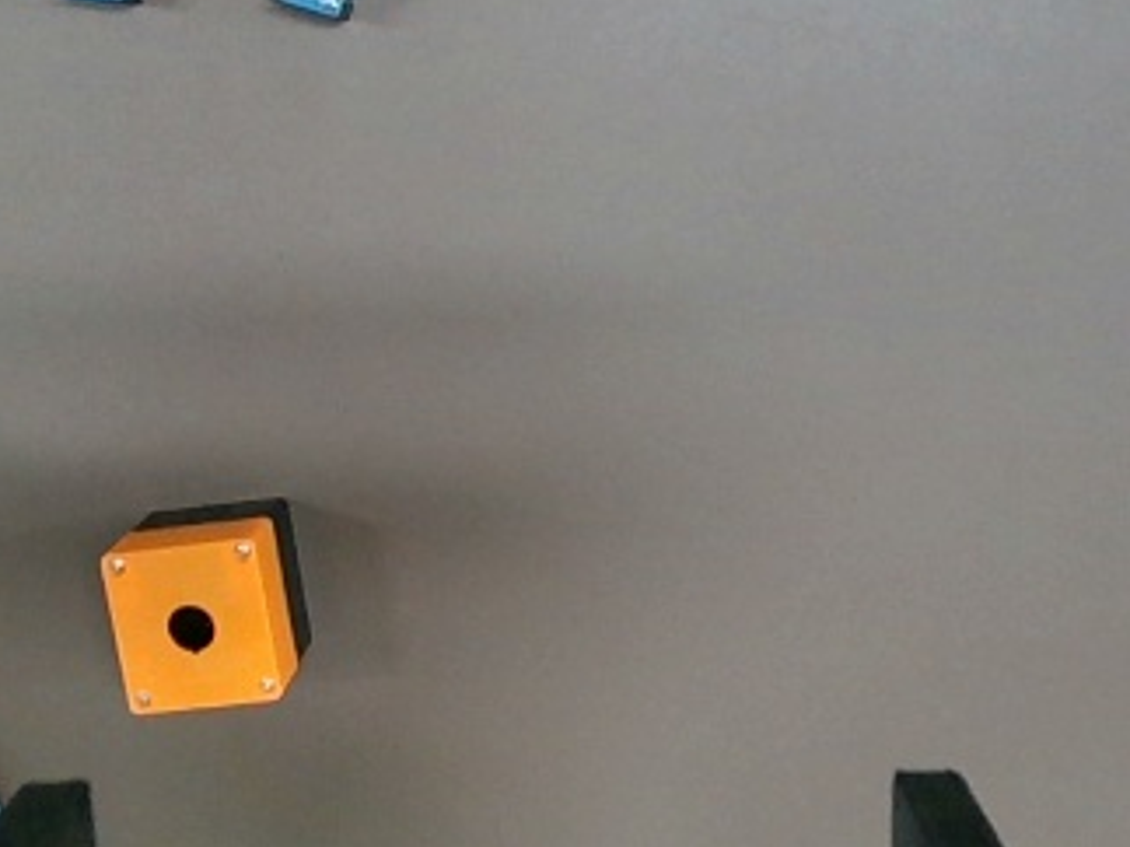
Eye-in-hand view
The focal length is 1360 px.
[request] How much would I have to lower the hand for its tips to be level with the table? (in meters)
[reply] 0.49 meters.
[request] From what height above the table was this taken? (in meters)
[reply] 0.64 meters.
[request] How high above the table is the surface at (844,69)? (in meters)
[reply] 0.00 meters.
